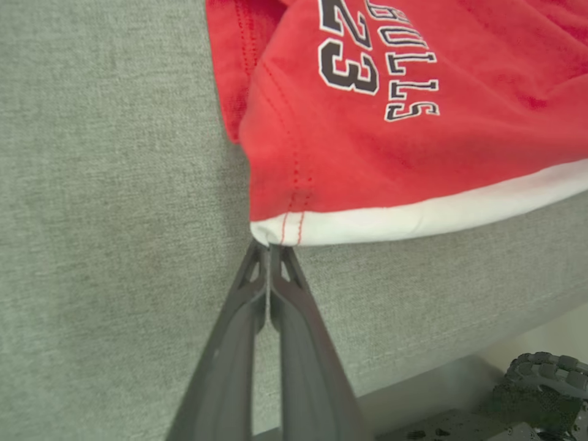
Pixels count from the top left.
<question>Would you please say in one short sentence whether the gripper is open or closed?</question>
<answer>The gripper's jaws are closed at the tips.</answer>
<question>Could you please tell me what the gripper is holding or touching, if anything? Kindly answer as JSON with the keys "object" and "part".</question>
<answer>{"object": "red jersey", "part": "white-trimmed edge"}</answer>
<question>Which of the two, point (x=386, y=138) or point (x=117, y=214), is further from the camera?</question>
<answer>point (x=386, y=138)</answer>
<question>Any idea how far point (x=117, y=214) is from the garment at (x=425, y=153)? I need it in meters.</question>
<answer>0.116</answer>
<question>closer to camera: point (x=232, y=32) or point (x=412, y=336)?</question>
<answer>point (x=232, y=32)</answer>
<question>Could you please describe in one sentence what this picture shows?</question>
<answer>A gripper with grey jaws pinches the white-trimmed edge of a red Bulls jersey with the number 23, over a grey-green fabric-like surface, with a dark, textured object in the bottom right corner.</answer>
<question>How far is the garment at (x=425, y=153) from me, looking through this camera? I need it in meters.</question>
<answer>0.121</answer>
